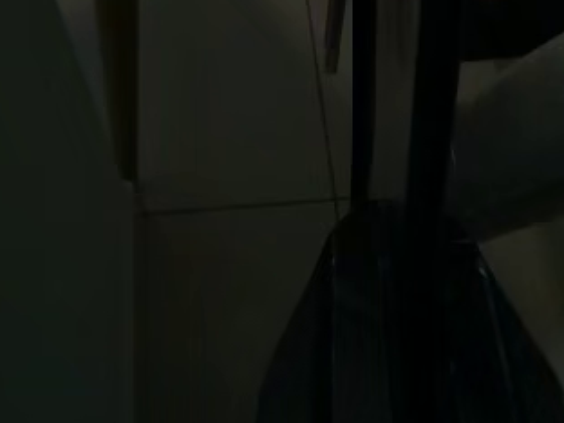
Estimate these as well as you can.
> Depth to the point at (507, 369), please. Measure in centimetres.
About 7.6 centimetres.
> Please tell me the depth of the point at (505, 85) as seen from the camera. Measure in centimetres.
The point at (505, 85) sits about 36.4 centimetres away.
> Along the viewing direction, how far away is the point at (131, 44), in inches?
Estimated at 28.7 inches.
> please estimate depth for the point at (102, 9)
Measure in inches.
It's 27.3 inches away.
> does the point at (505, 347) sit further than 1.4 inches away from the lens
yes
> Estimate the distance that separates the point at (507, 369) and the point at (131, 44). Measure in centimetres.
70.1 centimetres or so.
